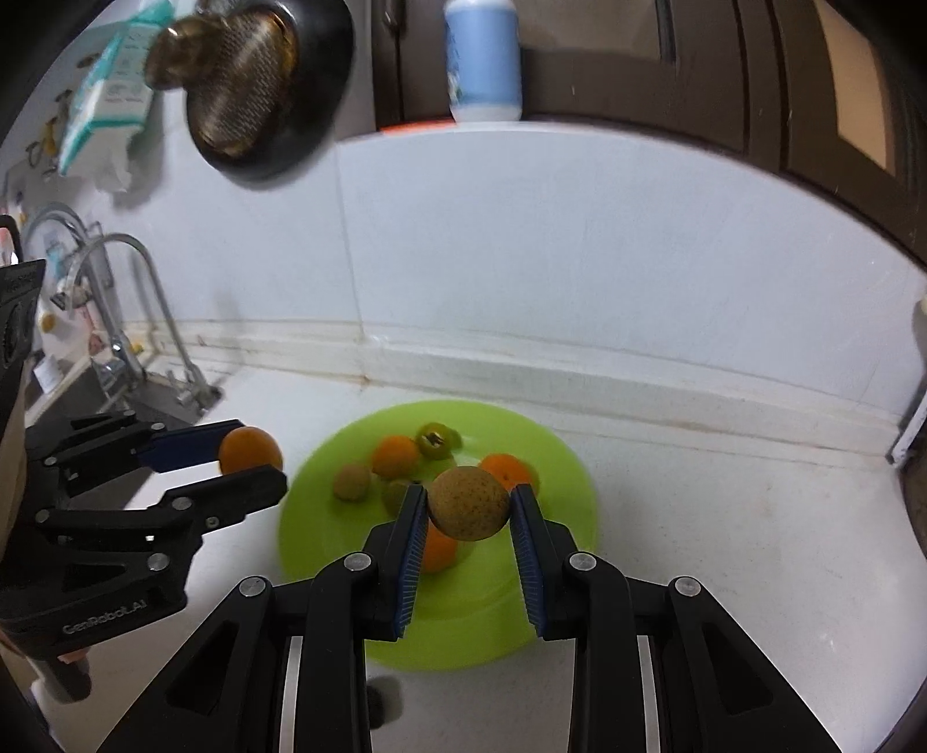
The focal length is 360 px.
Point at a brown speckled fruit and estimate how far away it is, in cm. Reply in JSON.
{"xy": [468, 505], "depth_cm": 10.4}
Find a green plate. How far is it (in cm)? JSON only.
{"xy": [468, 618], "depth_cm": 17.4}
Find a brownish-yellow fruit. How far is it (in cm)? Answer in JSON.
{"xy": [352, 482], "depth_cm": 23.9}
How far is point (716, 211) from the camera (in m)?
0.19
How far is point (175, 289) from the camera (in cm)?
40.0
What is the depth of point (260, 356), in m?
0.41
